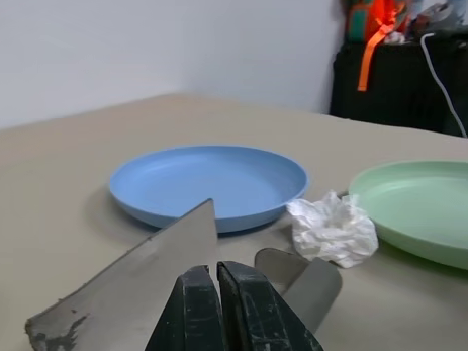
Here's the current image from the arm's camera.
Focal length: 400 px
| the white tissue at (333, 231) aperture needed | 2.0 in |
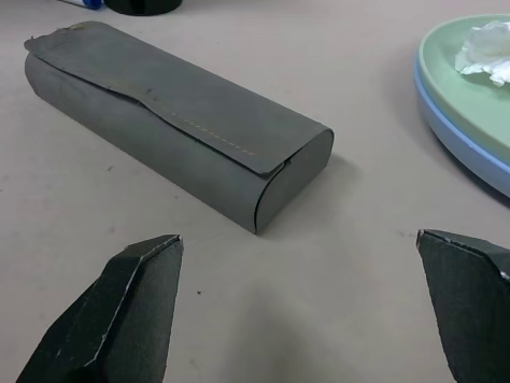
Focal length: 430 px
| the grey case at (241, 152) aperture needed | 2.1 in |
